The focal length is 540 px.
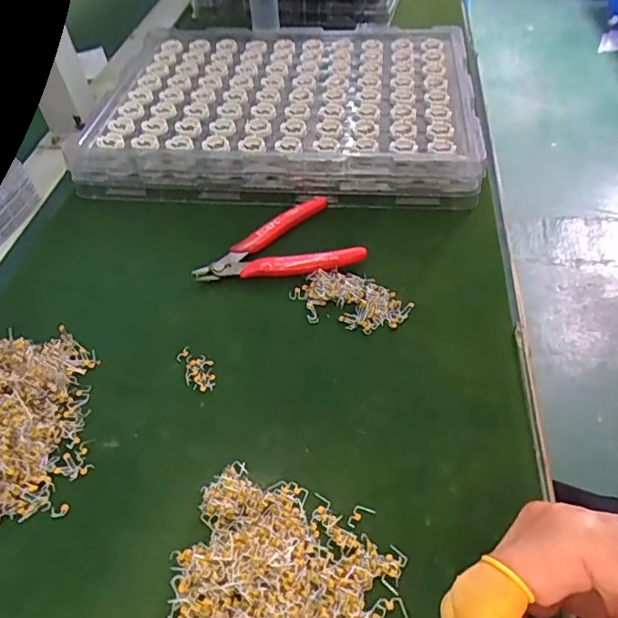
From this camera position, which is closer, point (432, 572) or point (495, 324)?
point (432, 572)

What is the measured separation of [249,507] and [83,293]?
214 millimetres

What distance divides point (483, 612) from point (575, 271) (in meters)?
1.352

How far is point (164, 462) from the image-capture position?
30.8cm

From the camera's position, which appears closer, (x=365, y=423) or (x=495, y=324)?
(x=365, y=423)

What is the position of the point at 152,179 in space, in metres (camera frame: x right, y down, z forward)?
(-0.133, -0.111, 0.461)

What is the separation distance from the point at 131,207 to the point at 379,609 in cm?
36.9

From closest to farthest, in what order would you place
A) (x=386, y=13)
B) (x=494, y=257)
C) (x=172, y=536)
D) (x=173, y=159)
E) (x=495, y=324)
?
(x=172, y=536)
(x=495, y=324)
(x=494, y=257)
(x=173, y=159)
(x=386, y=13)

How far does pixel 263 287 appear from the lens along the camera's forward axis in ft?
1.293

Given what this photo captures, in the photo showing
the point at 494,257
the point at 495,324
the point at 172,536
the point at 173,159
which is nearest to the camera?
the point at 172,536

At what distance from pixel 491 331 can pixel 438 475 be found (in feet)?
0.359

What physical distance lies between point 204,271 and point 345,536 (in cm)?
21.6

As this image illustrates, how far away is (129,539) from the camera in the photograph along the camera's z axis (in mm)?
279

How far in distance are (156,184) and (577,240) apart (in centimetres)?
129.0

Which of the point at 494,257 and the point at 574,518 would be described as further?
the point at 494,257

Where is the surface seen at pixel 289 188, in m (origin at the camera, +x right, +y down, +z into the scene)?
(-0.016, -0.100, 0.449)

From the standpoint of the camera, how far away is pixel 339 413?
1.065 ft

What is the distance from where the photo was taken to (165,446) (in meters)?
0.315

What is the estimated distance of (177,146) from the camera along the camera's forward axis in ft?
1.506

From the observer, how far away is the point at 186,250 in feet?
1.406

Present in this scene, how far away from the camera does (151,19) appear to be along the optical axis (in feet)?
2.711

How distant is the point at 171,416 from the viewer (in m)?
0.328

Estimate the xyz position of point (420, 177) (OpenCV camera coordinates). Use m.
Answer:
(0.089, -0.105, 0.431)
